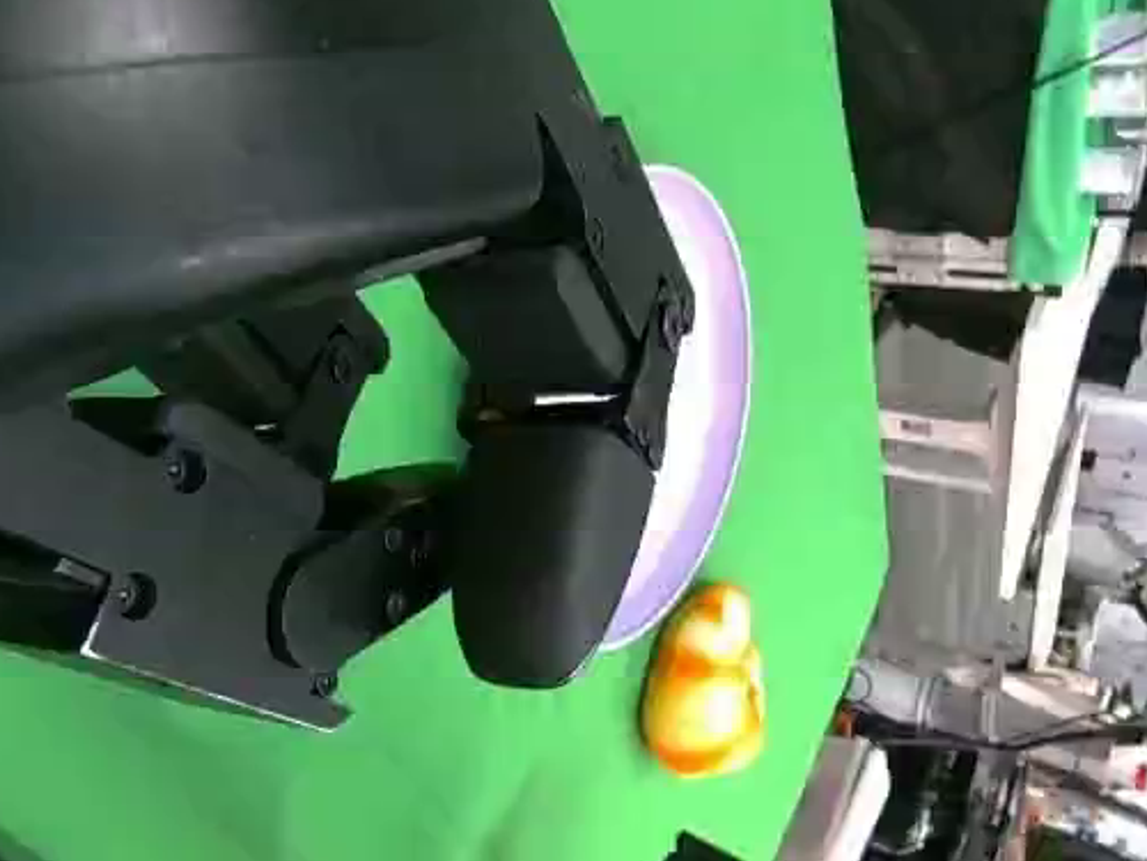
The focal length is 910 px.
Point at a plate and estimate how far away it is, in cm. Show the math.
Pixel: (719, 400)
Endpoints: (668, 608), (706, 190)
Size in the image = √((706 − 668)² + (608 − 190)²) = 420 px
Actual size ≈ 19.0 cm
Distance from the camera = focal length × actual size / size in the image = 910 × 19.0 / 420 = 41.2 cm
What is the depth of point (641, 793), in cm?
48.3
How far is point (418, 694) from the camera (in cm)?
31.5
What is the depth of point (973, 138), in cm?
99.0
